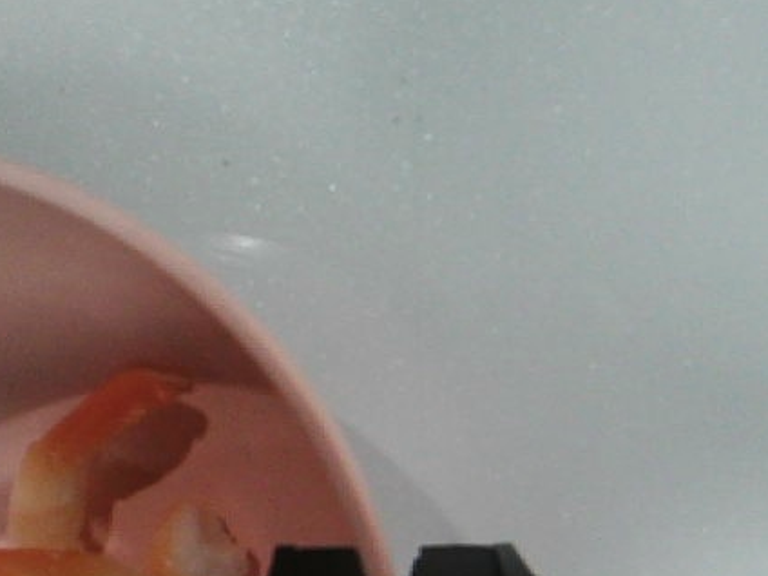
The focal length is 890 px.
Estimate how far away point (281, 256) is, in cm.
15.9
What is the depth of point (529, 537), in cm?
15.6
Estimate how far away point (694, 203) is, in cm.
14.9
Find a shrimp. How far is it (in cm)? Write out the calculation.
Location: (51, 484)
Endpoints: (35, 545), (136, 369)
Size in the image = √((136 − 35)² + (545 − 369)²) = 203 px
Real size ≈ 3.6 cm
Depth = focal length × real size / size in the image = 890 × 3.6 / 203 = 15.8 cm
